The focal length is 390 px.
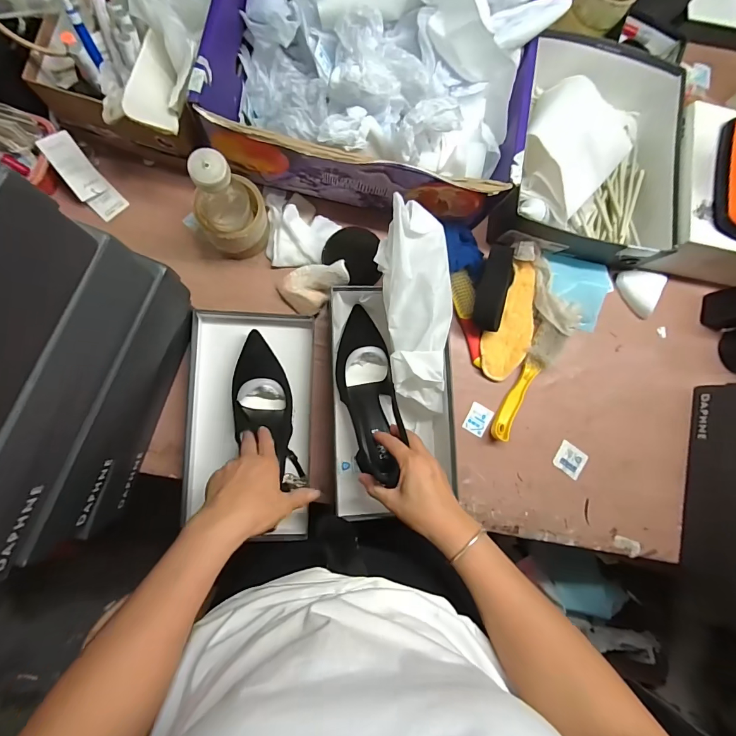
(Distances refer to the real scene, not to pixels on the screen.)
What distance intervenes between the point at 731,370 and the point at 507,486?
450mm

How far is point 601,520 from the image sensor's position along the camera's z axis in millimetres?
623

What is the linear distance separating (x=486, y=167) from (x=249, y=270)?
37.1 cm

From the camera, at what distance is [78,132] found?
546 millimetres

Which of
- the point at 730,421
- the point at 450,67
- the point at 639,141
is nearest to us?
the point at 450,67

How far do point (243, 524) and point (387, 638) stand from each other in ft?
0.528

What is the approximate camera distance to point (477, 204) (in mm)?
532

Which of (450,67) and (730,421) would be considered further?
(730,421)

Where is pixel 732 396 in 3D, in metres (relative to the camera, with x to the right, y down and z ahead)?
(0.553, 0.042, 0.596)

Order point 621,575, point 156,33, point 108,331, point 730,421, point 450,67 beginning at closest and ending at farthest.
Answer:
point 108,331
point 156,33
point 450,67
point 730,421
point 621,575

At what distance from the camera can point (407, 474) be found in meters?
0.443

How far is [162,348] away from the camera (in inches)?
18.20

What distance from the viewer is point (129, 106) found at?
0.430 meters

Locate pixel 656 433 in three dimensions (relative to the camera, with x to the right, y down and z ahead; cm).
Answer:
(47.2, 10.5, 64.4)

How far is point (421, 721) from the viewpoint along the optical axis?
0.716 ft

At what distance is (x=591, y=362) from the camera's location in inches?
25.36

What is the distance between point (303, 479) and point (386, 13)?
0.632m

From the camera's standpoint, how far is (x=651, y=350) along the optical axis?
66.1 centimetres

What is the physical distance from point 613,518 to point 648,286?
1.235 feet

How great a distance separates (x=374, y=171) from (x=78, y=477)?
1.534 feet

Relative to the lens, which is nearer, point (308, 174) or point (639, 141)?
point (308, 174)

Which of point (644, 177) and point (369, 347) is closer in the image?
point (369, 347)

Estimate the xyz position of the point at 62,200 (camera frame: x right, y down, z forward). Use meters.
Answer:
(-0.427, -0.235, 0.537)
